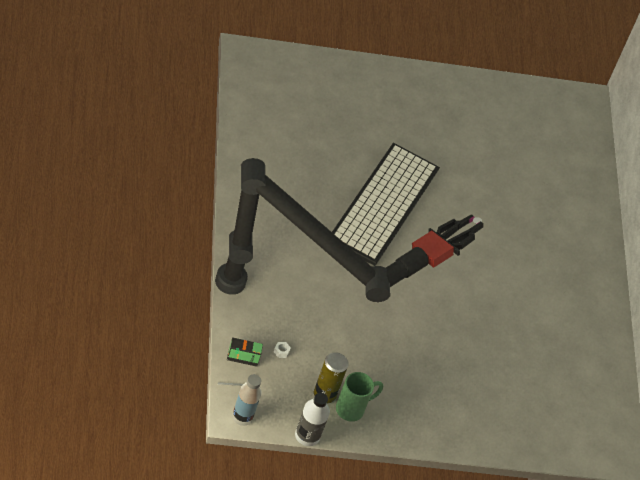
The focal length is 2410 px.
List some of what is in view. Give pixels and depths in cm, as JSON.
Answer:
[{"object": "box", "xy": [244, 352], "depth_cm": 537.5}, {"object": "bottle", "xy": [247, 401], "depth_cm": 523.5}]

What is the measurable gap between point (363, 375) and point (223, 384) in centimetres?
31.3

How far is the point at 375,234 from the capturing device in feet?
18.664

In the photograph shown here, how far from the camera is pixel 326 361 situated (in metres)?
5.296

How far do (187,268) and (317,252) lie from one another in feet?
3.556

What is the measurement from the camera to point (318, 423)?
17.193 feet

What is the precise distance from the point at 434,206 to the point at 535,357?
469 mm

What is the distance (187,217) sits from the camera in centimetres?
677.1

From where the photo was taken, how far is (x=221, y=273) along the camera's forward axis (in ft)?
18.062

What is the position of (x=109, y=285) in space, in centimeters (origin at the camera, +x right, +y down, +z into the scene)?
(-57.4, 12.4, 657.6)

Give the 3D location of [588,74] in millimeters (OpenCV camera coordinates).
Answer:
(827, -510, 7422)

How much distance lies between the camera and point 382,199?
576.2 centimetres

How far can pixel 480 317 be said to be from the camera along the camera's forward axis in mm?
5625

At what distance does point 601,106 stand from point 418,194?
0.616m

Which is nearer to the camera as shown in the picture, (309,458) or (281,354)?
(281,354)

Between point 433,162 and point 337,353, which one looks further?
point 433,162

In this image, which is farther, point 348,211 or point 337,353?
point 348,211

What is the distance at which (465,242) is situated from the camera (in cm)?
531.6
